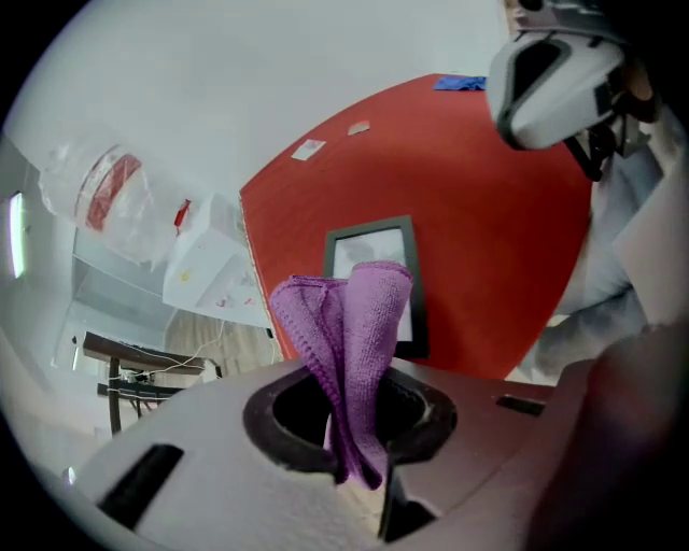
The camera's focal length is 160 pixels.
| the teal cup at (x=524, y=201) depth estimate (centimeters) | No teal cup visible |
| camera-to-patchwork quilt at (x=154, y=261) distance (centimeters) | No patchwork quilt in this image |
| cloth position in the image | (x=350, y=345) |
